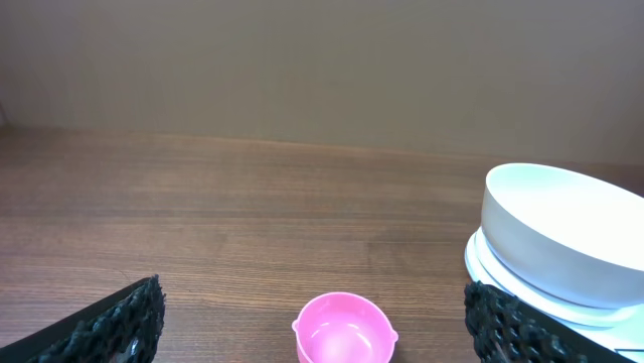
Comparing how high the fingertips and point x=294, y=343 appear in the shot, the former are higher.
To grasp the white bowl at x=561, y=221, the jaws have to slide right.
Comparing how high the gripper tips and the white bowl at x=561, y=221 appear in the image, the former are lower.
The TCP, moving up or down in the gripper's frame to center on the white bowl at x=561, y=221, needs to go 12.7 cm down.
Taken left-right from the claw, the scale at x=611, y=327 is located 24.3 cm to the right.
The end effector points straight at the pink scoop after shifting 1.9 cm to the right and 16.0 cm down.
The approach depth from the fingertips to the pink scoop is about 11.7 cm.
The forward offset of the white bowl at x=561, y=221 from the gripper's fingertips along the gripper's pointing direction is 23.8 cm.
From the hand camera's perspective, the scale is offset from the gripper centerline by 15.7 cm down.
